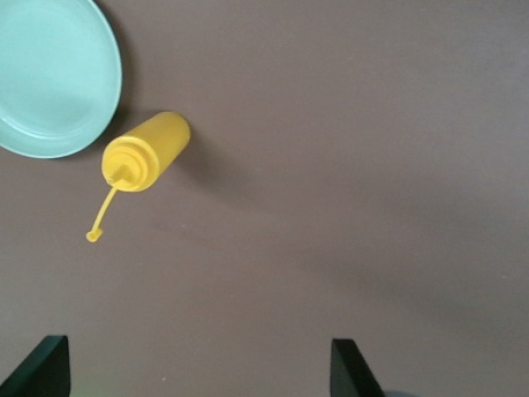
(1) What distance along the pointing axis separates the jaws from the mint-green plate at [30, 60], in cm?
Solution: 34.3 cm
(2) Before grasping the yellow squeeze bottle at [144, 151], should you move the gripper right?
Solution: no
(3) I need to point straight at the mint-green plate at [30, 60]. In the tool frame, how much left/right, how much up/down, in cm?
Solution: left: 20.7 cm, up: 15.8 cm
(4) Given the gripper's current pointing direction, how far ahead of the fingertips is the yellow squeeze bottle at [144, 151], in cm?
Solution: 20.1 cm
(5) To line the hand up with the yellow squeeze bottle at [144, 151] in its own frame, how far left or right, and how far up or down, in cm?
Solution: left: 5.8 cm, up: 6.4 cm
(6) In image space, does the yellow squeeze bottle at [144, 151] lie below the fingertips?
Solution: no
